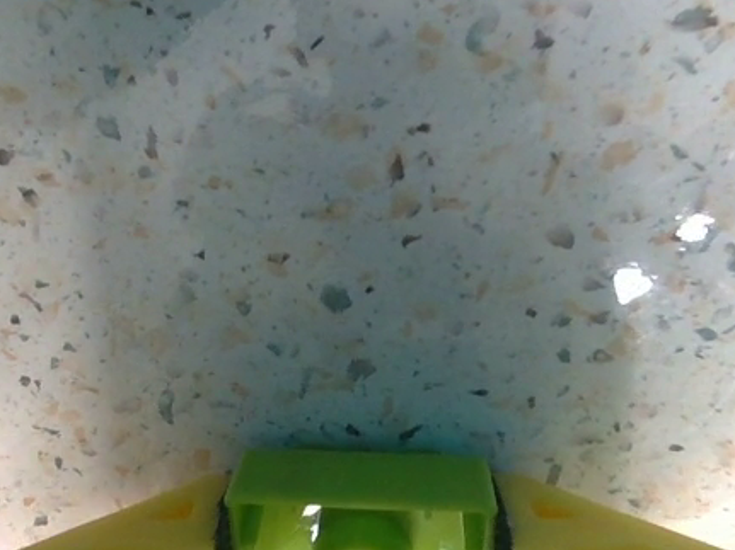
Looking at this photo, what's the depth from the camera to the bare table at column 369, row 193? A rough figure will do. ~0.08 metres
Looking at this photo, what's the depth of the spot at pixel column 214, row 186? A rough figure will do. ~0.08 metres
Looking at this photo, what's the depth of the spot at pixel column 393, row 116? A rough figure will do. ~0.07 metres
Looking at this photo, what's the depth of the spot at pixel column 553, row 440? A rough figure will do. ~0.09 metres
